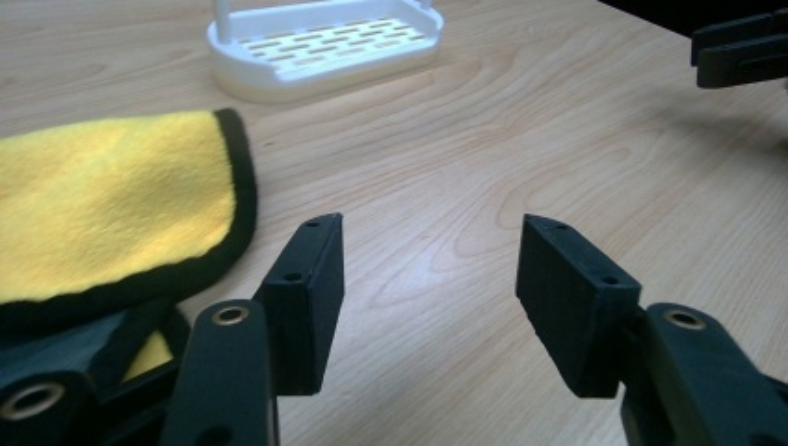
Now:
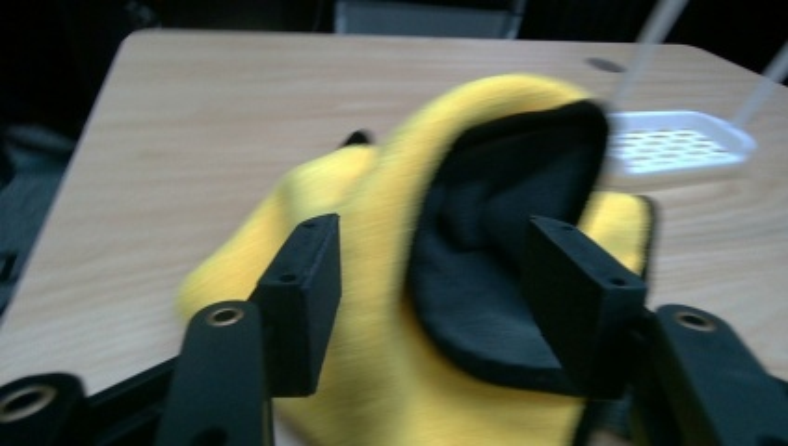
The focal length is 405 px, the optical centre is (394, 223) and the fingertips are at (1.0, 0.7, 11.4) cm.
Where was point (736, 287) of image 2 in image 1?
[395, 199]
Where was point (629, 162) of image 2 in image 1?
[290, 67]
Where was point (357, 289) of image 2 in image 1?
out of view
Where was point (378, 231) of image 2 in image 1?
out of view
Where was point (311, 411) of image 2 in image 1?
out of view
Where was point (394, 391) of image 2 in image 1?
out of view
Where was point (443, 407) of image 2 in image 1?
out of view
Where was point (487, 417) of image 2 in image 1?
out of view
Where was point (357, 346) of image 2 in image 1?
out of view
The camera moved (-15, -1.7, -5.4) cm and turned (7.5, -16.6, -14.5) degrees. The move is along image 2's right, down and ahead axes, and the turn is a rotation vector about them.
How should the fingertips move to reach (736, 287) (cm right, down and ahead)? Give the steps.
Match in image 1: (395, 199)
Lens distortion: small
Corrected for the turn = (395, 199) rotated by (-7.5, 16.6, 14.5) degrees = (514, 268)
Disparity in x = 514 - 736 = -222 px
Pixels from centre = 514 - 394 = 120 px
Depth = (focal length * move right - pixels from centre * move ahead) / disparity = (405 * (-15) - 120 * (-5.4)) / (-222) = (-6075 - (-648)) / (-222) = -5427 / (-222) = 24.4 cm
Right of the camera ~ 20.9 cm
Down from the camera ~ 3.9 cm
Offset = (right, down, depth) - fingertips = (20.9, 3.9, 24.4) - (1.0, 0.7, 11.4) = (19.9, 3.2, 13.0) cm
Between the fingers? no
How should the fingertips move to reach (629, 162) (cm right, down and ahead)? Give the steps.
Match in image 1: (290, 67)
Lens distortion: small
Corrected for the turn = (290, 67) rotated by (-7.5, 16.6, 14.5) degrees = (443, 122)
Disparity in x = 443 - 629 = -186 px
Pixels from centre = 443 - 394 = 49 px
Depth = (focal length * move right - pixels from centre * move ahead) / disparity = (405 * (-15) - 49 * (-5.4)) / (-186) = (-6075 - (-264.6)) / (-186) = -5810.4 / (-186) = 31.2 cm
Right of the camera ~ 18.2 cm
Down from the camera ~ -4.8 cm
Offset = (right, down, depth) - fingertips = (18.2, -4.8, 31.2) - (1.0, 0.7, 11.4) = (17.2, -5.5, 19.8) cm
Between the fingers? no
